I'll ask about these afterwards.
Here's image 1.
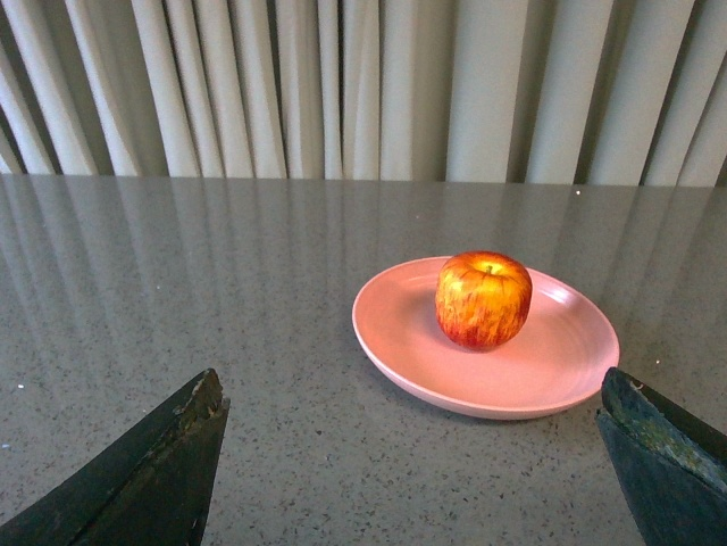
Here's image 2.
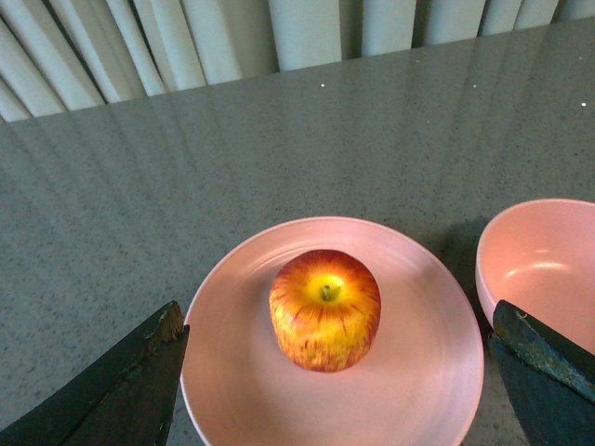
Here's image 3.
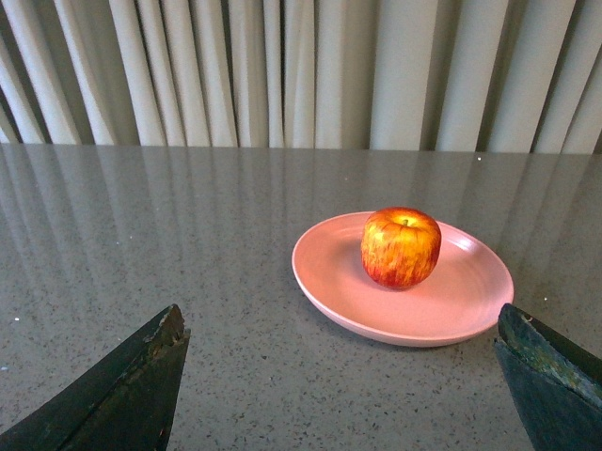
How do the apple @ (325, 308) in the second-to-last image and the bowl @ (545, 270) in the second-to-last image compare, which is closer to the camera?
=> the apple
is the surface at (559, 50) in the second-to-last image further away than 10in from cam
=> yes
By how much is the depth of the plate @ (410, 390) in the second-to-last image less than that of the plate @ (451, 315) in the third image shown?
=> 3.2in
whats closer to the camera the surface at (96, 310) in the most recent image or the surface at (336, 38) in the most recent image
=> the surface at (96, 310) in the most recent image
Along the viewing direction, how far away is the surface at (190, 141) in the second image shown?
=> ~17.5in
